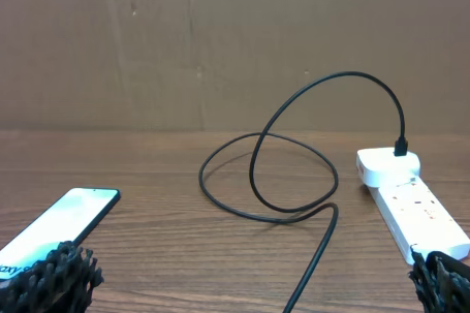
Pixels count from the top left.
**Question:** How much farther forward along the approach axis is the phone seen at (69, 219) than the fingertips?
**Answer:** 250mm

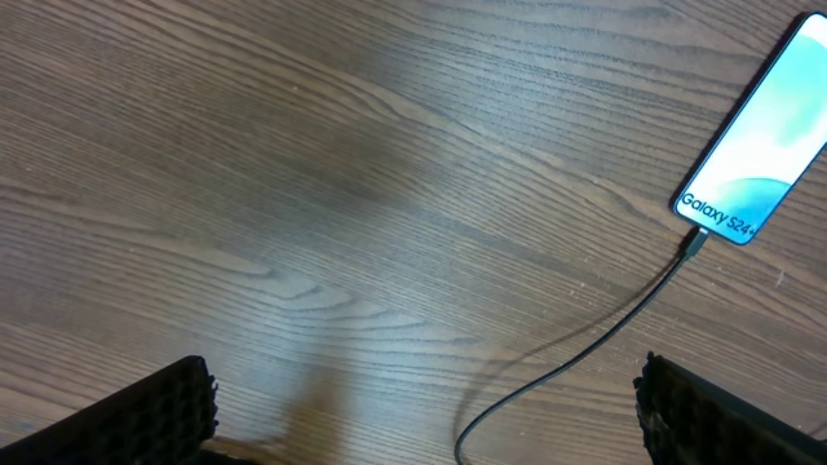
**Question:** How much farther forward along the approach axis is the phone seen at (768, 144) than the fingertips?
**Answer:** 236mm

